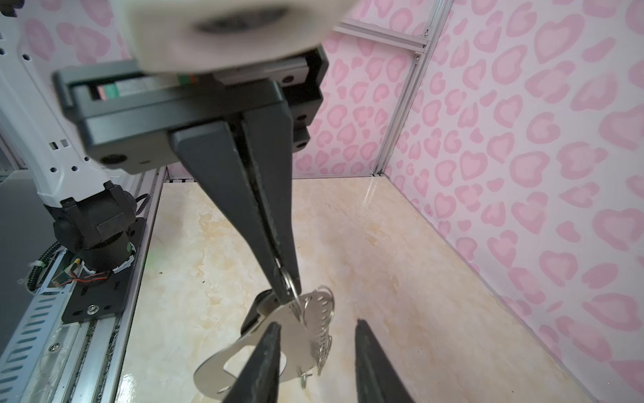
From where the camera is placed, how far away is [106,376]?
294mm

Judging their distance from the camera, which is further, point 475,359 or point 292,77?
point 475,359

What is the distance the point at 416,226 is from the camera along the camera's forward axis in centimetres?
67.5

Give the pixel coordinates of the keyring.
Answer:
[332,298]

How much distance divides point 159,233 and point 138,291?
0.395 feet

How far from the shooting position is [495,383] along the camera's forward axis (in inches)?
15.41

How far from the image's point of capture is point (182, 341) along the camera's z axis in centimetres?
33.8

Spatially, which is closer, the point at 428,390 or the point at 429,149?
the point at 428,390

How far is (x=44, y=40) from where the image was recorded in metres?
0.438

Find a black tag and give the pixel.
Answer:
(254, 315)

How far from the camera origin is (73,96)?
0.074 meters

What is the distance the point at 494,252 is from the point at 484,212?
0.304 feet

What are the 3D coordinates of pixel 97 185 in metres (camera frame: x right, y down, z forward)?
(-0.310, -0.021, 0.311)

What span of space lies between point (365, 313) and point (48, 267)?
0.549 m

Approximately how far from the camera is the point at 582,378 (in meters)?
0.435

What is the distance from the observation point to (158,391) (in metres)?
0.292

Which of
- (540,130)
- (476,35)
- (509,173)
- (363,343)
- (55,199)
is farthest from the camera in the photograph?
(476,35)

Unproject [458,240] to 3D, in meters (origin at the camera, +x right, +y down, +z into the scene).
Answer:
(0.379, 0.101, 0.651)

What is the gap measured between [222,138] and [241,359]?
346mm
